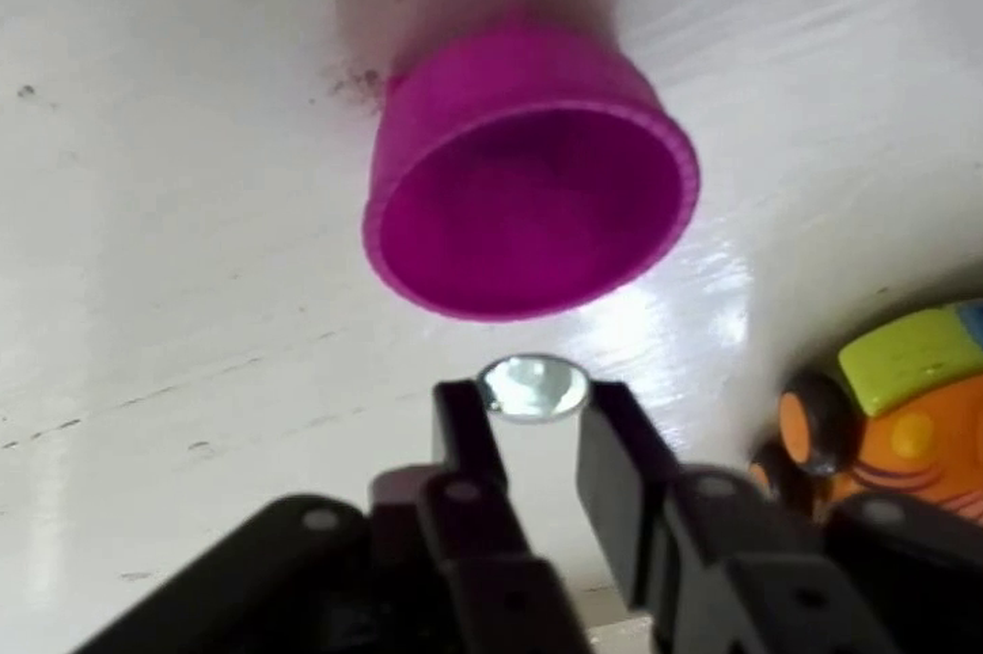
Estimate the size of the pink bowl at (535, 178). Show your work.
Real size ~ 5.4 cm
Opposite edges: (364, 244), (660, 108)
Apparent size = sqrt((660 - 364)**2 + (244 - 108)**2) = 326 px
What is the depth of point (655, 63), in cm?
19.3
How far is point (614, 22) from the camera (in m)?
0.184
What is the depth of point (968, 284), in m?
0.264
